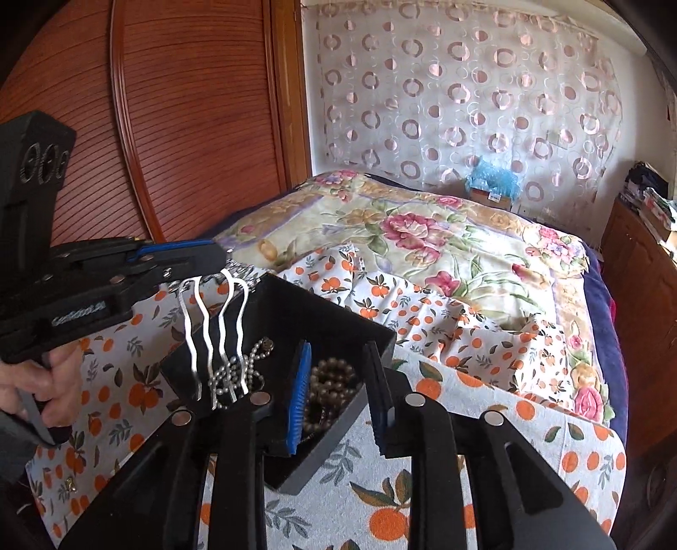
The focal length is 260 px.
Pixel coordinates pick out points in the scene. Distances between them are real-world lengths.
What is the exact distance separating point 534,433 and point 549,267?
885 mm

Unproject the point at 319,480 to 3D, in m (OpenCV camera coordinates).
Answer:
(-0.013, 0.136, 0.145)

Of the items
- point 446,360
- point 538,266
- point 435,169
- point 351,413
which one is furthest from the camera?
point 435,169

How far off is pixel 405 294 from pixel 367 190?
740mm

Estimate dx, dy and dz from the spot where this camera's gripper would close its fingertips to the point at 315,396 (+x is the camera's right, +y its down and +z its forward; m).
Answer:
(-0.017, 0.045, 0.051)

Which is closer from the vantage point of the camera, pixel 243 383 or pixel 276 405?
pixel 276 405

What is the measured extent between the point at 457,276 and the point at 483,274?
98 mm

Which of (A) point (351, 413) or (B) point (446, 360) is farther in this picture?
(B) point (446, 360)

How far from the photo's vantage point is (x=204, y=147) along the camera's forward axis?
0.791m

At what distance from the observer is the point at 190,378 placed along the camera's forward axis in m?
0.180

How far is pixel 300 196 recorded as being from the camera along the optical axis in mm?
1108

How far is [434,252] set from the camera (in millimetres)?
819

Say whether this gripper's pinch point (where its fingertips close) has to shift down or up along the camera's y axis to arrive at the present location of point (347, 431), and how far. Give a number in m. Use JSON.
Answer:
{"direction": "down", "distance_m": 0.070}

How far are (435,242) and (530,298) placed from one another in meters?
0.386

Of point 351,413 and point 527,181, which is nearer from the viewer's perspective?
point 351,413

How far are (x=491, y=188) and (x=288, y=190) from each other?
4.208 feet

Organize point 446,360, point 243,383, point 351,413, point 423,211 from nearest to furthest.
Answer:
point 351,413, point 243,383, point 446,360, point 423,211

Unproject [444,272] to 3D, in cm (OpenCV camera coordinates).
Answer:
(31.8, -3.8, 73.6)

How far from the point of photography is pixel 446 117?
4.548 ft

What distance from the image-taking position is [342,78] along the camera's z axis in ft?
5.035

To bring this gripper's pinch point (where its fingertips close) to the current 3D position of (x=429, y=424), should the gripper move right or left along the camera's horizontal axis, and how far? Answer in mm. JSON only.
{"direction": "right", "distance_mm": 25}

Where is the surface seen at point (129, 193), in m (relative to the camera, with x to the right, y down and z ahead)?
(-0.695, -0.305, 0.625)

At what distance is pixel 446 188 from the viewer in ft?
5.612

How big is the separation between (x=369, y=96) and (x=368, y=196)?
1.051m

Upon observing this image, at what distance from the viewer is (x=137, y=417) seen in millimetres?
170

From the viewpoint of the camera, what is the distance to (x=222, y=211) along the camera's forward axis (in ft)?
3.247

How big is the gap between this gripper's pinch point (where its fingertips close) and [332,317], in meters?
0.069
